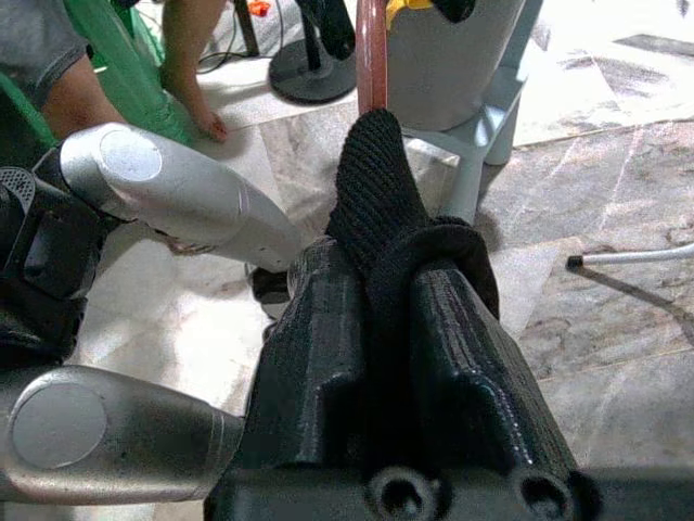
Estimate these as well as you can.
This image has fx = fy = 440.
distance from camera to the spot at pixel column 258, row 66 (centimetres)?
136.7 cm
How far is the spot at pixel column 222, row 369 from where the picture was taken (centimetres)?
94.4 cm
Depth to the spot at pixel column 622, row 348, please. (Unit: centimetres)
91.3 cm
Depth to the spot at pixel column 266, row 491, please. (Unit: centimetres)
6.0 cm
